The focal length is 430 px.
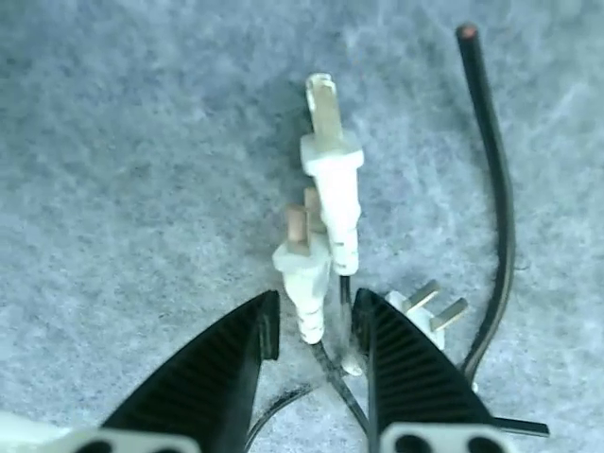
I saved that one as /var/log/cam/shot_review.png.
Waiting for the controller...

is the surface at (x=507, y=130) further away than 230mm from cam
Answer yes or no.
No.
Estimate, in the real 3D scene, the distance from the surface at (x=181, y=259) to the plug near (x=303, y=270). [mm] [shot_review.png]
55mm.
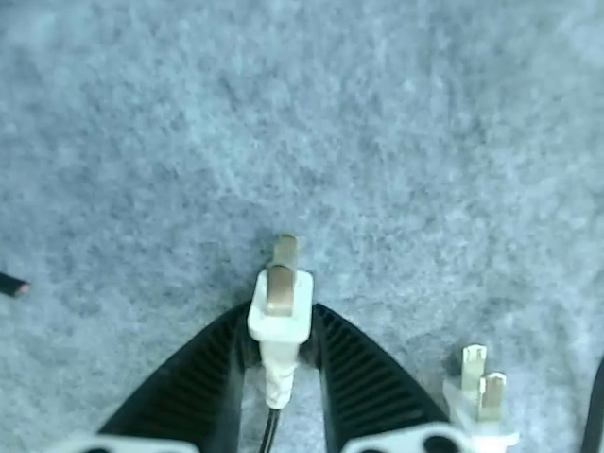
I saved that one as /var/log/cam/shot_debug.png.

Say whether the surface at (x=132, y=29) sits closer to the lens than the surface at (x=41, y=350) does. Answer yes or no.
Yes.
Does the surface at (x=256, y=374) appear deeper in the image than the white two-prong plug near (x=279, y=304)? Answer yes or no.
Yes.
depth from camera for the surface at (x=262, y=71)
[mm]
99mm.
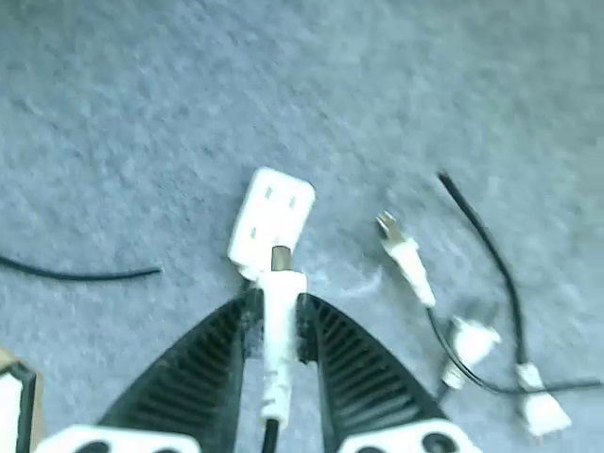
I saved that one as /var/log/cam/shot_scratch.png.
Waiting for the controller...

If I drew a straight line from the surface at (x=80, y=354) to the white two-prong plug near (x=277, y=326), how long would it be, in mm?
169mm.
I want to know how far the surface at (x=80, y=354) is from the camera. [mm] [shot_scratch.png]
241mm.
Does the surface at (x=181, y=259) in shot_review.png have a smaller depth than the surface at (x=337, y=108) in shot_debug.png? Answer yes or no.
No.
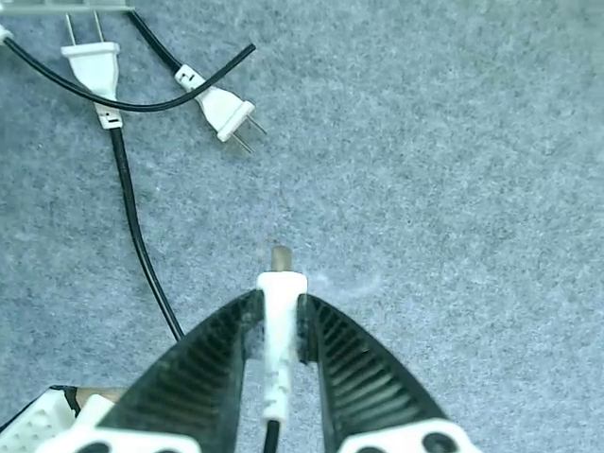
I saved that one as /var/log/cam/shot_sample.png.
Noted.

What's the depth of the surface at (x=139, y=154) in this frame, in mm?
227mm.
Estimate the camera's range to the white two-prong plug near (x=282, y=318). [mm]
128mm.
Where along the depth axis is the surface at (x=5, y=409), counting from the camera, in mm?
257mm.
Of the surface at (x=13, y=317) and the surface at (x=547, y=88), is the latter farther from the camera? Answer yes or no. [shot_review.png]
No.
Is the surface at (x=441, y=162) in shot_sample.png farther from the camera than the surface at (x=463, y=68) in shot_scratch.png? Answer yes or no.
Yes.
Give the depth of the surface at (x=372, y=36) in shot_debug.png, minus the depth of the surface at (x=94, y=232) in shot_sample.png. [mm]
-140mm.
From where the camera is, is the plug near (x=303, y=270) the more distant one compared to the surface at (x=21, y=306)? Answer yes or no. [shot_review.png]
No.
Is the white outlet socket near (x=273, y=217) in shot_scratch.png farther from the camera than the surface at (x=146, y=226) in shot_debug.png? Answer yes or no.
Yes.
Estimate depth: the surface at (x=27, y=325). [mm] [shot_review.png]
187mm.
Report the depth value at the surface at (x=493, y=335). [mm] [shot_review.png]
150mm.
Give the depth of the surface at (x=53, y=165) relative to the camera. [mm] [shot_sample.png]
224mm.
